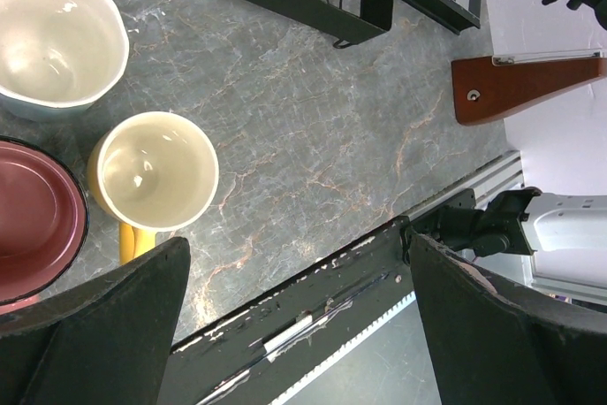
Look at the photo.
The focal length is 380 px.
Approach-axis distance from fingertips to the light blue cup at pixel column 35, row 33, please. 18.9 cm
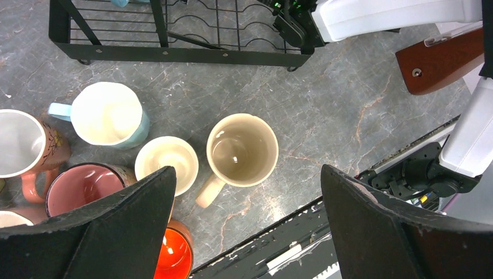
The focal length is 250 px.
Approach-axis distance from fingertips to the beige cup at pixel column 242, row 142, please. 19.8 cm
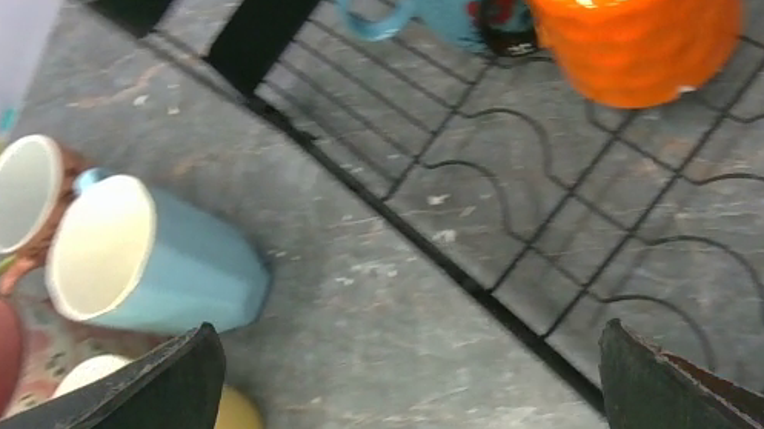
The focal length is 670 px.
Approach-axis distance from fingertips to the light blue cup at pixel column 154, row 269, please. 13.6 cm
